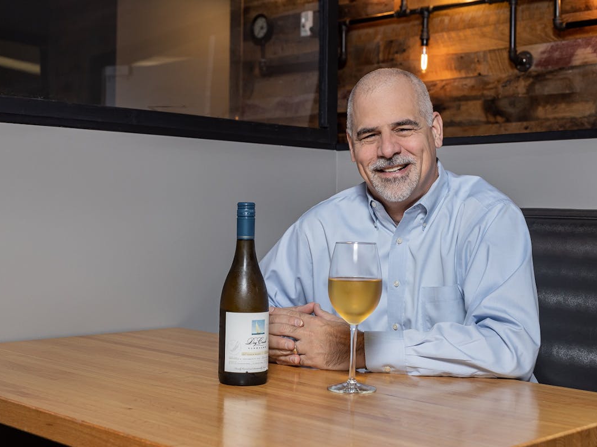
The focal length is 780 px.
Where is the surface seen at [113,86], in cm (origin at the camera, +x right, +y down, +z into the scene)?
(-54, -40, 228)

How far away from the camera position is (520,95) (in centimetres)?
389

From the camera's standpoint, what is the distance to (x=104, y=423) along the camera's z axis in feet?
2.90

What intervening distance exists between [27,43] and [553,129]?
253 centimetres

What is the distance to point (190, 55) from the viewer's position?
3071mm

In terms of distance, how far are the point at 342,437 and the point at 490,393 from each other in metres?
0.34

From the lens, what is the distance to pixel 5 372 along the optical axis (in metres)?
1.22

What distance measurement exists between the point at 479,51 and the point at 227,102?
215cm

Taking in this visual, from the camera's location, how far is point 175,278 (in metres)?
1.95

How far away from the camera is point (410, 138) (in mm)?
1600

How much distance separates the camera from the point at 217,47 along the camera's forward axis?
117 inches

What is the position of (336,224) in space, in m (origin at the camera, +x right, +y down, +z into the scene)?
(0.08, 0.00, 1.73)

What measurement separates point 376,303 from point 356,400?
13cm

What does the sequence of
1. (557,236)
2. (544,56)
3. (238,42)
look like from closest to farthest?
(557,236), (238,42), (544,56)

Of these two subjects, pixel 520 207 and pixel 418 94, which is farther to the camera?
pixel 520 207

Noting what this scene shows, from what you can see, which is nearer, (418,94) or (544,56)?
(418,94)

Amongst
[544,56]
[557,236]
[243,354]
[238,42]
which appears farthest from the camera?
[544,56]

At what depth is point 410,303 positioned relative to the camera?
5.18 feet

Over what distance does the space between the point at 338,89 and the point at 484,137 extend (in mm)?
2680

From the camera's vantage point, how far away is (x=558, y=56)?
147 inches

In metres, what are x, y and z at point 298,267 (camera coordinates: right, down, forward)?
(0.00, 0.10, 1.75)

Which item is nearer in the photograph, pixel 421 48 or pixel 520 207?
pixel 520 207

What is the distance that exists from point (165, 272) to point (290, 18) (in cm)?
100
